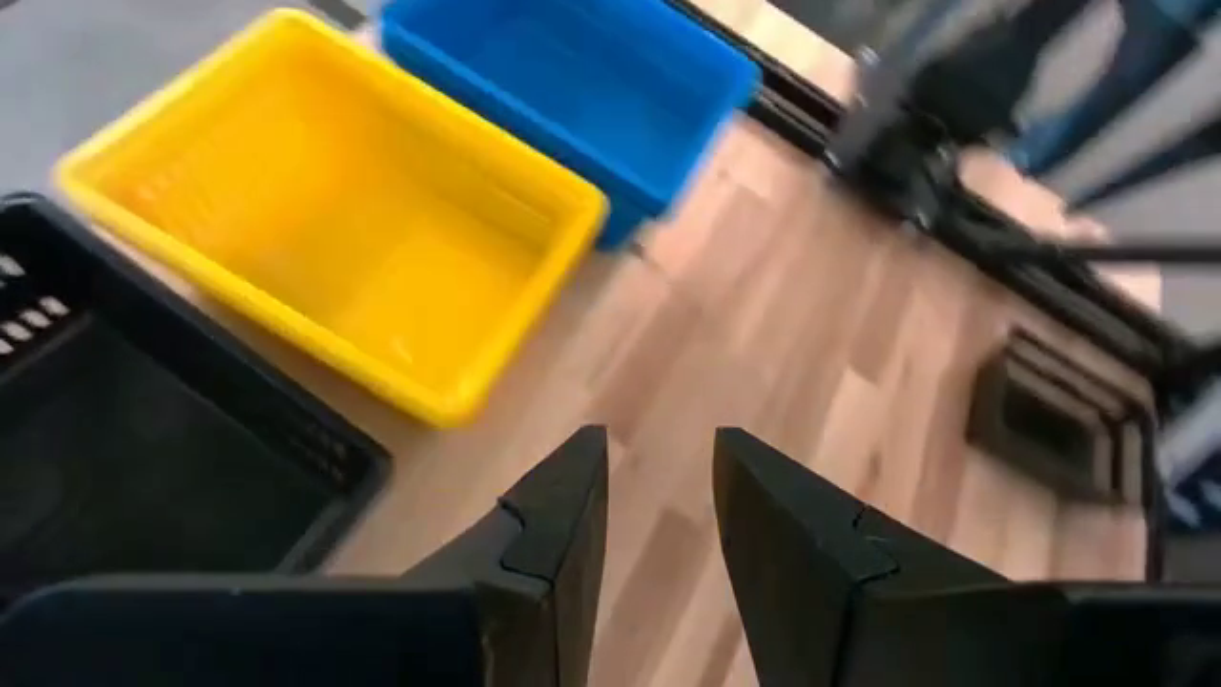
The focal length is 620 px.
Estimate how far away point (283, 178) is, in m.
0.279
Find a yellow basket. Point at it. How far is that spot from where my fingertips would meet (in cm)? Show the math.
Where the fingertips would meet: at (672, 457), depth ≈ 11.0 cm
Yellow basket: at (367, 218), depth ≈ 29.3 cm
Ahead = object depth - fingertip depth = 29.3 - 11.0 = 18.3 cm
Right of the fingertips ≈ -12.8 cm
Down from the fingertips ≈ -8.1 cm
Distance = √(ahead² + right² + down²) = √(18.3² + (-12.8)² + (-8.1)²) = 23.8 cm
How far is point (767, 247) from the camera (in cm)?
58.1
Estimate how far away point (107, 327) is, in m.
0.245
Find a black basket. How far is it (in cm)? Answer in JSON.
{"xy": [184, 468], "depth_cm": 24.0}
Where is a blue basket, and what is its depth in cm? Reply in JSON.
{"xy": [607, 83], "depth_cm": 37.0}
